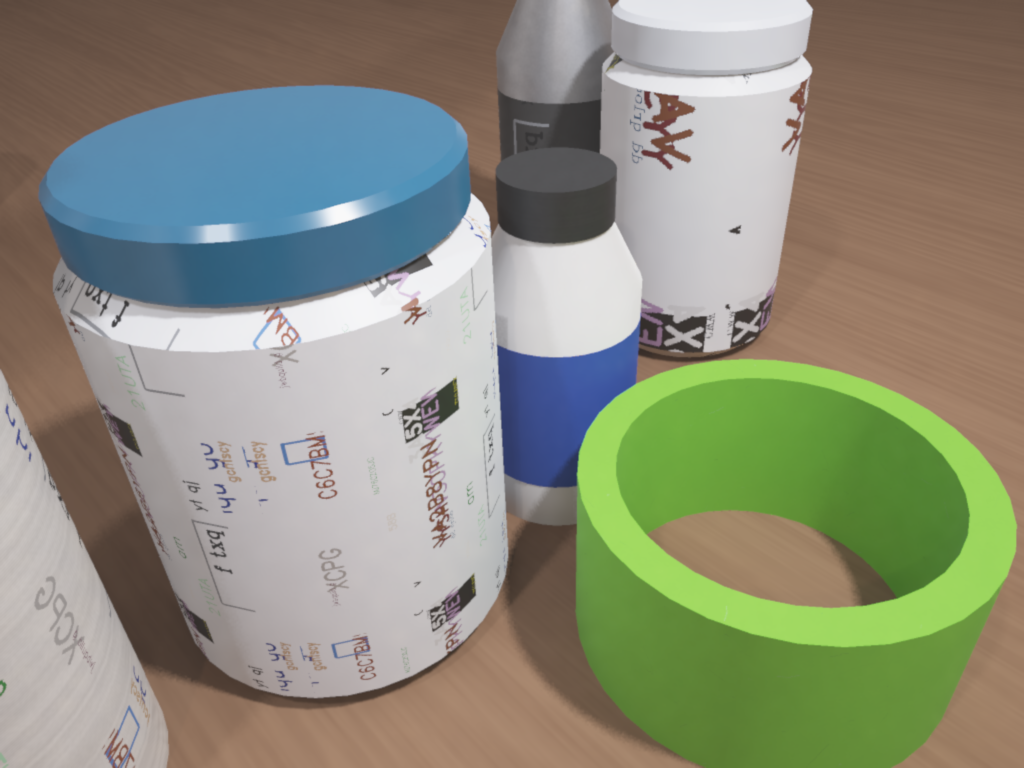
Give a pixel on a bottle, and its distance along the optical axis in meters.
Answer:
(558, 320), 0.204 meters

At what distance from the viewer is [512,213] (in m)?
0.20

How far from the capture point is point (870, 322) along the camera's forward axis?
0.33 metres

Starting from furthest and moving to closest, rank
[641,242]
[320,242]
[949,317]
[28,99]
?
[28,99] > [949,317] > [641,242] > [320,242]

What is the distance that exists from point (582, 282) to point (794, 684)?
0.330 feet

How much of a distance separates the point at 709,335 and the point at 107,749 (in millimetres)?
223

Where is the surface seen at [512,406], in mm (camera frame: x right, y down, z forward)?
(0, 6, 224)

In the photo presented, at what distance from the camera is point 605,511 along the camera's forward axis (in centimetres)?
18.1

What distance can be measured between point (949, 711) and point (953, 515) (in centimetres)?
4.6

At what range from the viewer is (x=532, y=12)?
0.31 m

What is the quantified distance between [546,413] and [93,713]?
122 mm

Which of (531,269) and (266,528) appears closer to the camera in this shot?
(266,528)

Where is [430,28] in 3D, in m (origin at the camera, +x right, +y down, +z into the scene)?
(-0.076, -0.331, 0.774)

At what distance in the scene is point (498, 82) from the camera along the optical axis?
329 millimetres

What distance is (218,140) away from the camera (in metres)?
0.16

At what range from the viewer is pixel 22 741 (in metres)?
0.14

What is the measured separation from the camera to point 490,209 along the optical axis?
0.43m

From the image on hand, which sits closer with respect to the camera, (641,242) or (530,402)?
(530,402)
